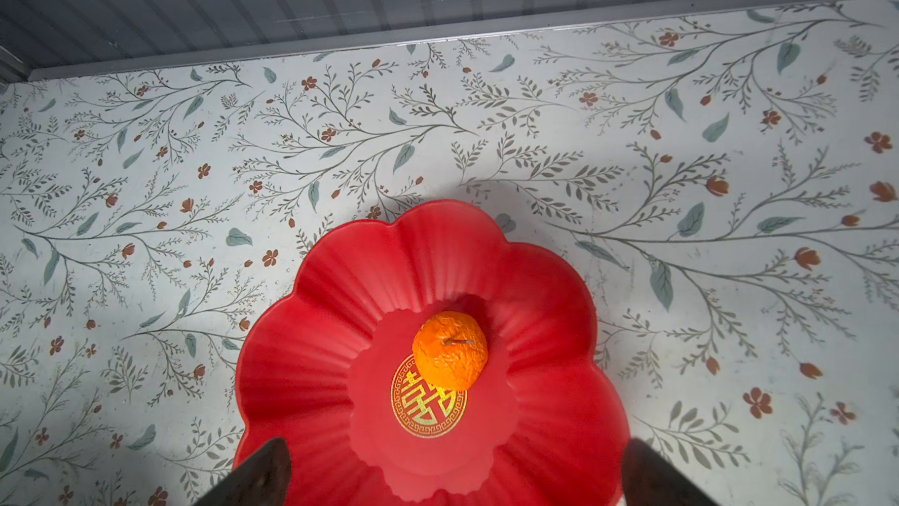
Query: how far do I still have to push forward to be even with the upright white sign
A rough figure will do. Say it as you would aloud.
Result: Not visible.
